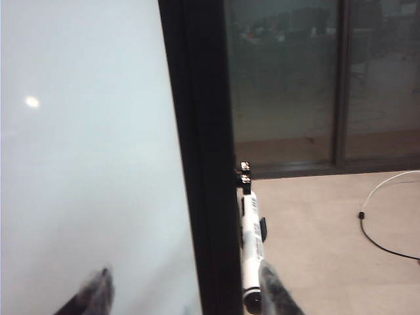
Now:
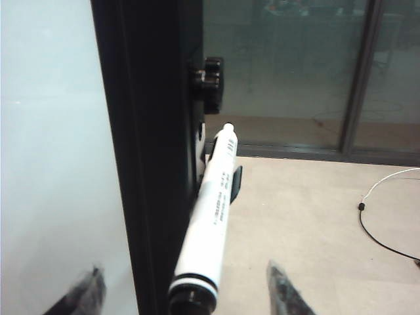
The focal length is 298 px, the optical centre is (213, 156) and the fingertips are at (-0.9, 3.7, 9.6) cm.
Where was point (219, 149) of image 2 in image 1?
[248, 208]
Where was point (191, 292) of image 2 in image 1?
[256, 296]
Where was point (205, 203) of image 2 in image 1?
[249, 247]
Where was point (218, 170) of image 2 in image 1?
[251, 222]
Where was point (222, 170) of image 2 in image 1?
[253, 222]
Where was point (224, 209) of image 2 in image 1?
[261, 248]
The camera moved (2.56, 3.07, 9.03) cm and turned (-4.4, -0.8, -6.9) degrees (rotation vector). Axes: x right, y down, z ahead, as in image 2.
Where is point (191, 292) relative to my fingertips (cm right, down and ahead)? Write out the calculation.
In image 1: (256, 296)
Lens distortion: small
Without the rotation = (256, 296) rotated by (4.4, 0.8, 6.9) degrees = (244, 273)
Disparity in x = 244 − 191 = 53 px
Pixels from centre = 244 − 213 = 31 px
Depth = (focal length × move right − pixels from centre × move ahead) ÷ disparity = (298 × 2.56 − 31 × 9.03) ÷ 53 = (762.88 − 279.93) ÷ 53 = 482.95 ÷ 53 = 9.1 cm
Right of the camera = (x − centre x) × depth ÷ focal length = (191 − 213) × 9.1 ÷ 298 = -0.7 cm
Down from the camera = (y − centre y) × depth ÷ focal length = (292 − 156) × 9.1 ÷ 298 = 4.2 cm
Offset = (right, down, depth) − fingertips = (-0.7, 4.2, 9.1) − (-0.9, 3.7, 9.6) = (0.2, 0.5, -0.5) cm
If I closed now, would that point be between the fingertips? yes
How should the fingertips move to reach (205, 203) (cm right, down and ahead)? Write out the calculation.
In image 1: (249, 247)
Lens distortion: small
Without the rotation = (249, 247) rotated by (4.4, 0.8, 6.9) degrees = (243, 226)
Disparity in x = 243 − 205 = 38 px
Pixels from centre = 243 − 213 = 30 px
Depth = (focal length × move right − pixels from centre × move ahead) ÷ disparity = (298 × 2.56 − 30 × 9.03) ÷ 38 = (762.88 − 270.9) ÷ 38 = 491.98 ÷ 38 = 12.9 cm
Right of the camera = (x − centre x) × depth ÷ focal length = (205 − 213) × 12.9 ÷ 298 = -0.3 cm
Down from the camera = (y − centre y) × depth ÷ focal length = (203 − 156) × 12.9 ÷ 298 = 2.0 cm
Offset = (right, down, depth) − fingertips = (-0.3, 2.0, 12.9) − (-0.9, 3.7, 9.6) = (0.6, -1.7, 3.3) cm
If I closed now, would that point be between the fingertips? no
